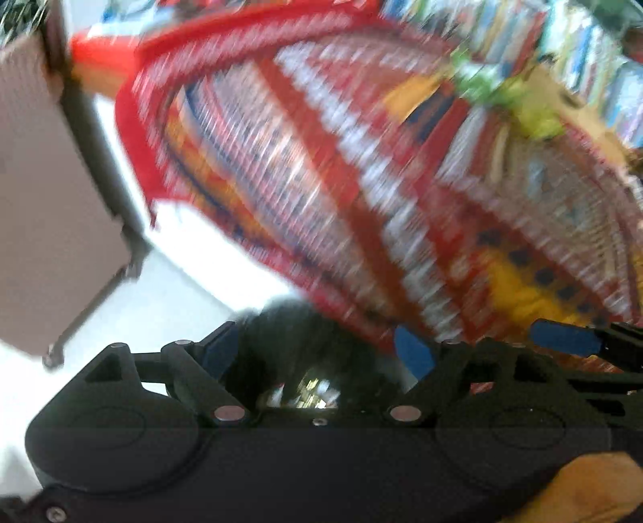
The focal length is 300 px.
the point at column 281, row 64 distance to camera = 32.8cm.
the point at column 463, row 76 depth estimate = 35.6cm.
deeper object, the point at column 230, row 278 vs the point at column 427, row 171 = The point at column 230, row 278.
the point at column 553, row 126 camera depth = 35.7cm.
